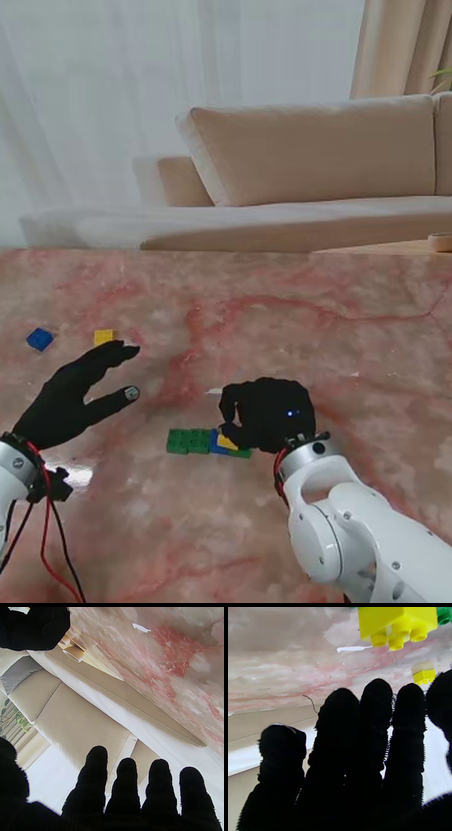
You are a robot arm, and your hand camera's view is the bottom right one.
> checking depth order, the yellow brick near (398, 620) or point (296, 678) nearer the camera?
The yellow brick near (398, 620).
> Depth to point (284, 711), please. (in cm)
49.6 cm.
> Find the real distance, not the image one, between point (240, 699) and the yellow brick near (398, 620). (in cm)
32.8 cm.
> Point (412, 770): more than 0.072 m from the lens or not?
Yes.
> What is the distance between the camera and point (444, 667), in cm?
32.7 cm.
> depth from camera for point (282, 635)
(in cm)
15.5 cm.
